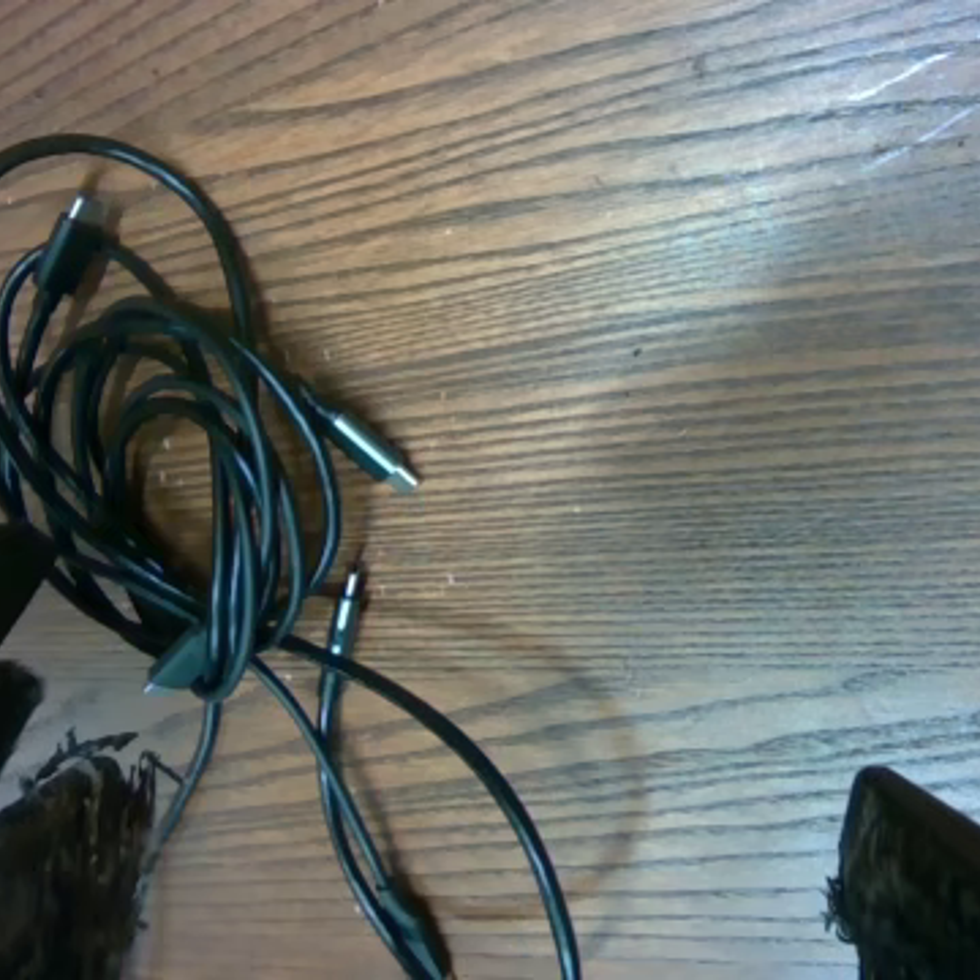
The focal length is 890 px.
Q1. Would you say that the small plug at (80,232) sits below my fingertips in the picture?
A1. no

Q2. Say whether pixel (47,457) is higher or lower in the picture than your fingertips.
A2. higher

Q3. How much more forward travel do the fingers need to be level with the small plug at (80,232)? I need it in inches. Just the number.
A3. 7.2

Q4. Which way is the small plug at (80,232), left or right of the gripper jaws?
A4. left

